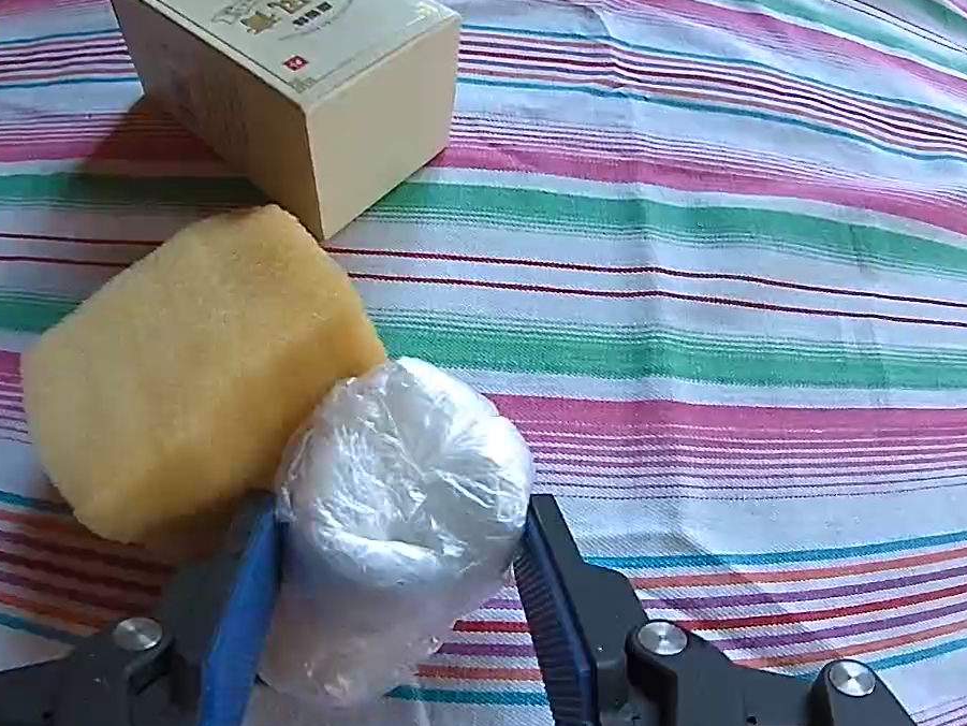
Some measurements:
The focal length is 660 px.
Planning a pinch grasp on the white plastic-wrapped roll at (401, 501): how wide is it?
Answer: approximately 4 centimetres
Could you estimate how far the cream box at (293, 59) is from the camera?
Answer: approximately 14 centimetres
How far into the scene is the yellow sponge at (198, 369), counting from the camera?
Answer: approximately 11 centimetres
